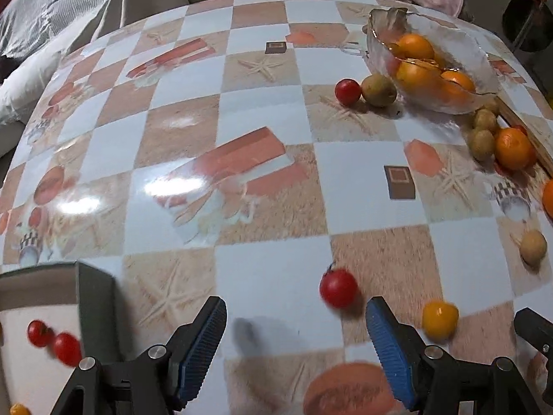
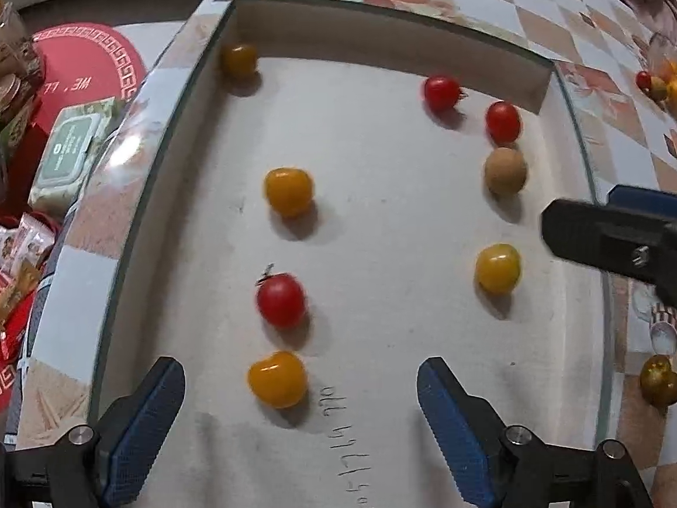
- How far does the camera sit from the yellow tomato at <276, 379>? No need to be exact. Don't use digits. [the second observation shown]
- twelve centimetres
